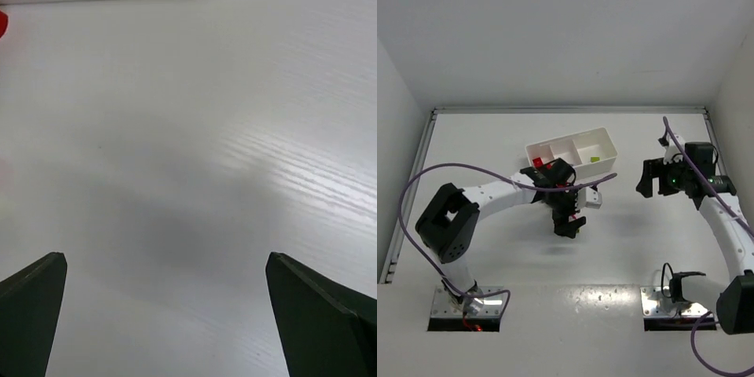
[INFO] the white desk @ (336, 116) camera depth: 28 cm
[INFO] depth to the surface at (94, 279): 32 cm
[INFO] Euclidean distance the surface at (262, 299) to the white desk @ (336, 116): 15 cm
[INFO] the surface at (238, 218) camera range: 30 cm
